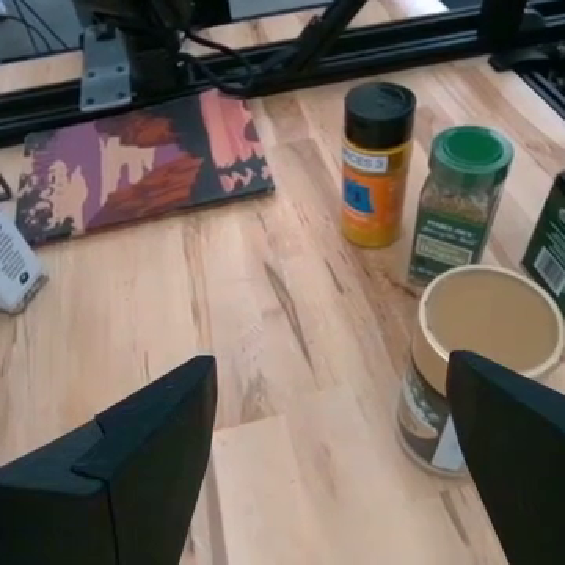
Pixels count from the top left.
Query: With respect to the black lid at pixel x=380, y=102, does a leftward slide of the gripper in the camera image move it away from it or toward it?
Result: away from it
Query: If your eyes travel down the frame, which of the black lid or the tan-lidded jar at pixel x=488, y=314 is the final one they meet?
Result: the tan-lidded jar
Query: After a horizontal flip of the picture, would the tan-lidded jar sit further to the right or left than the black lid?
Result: left
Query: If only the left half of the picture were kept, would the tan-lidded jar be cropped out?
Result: yes
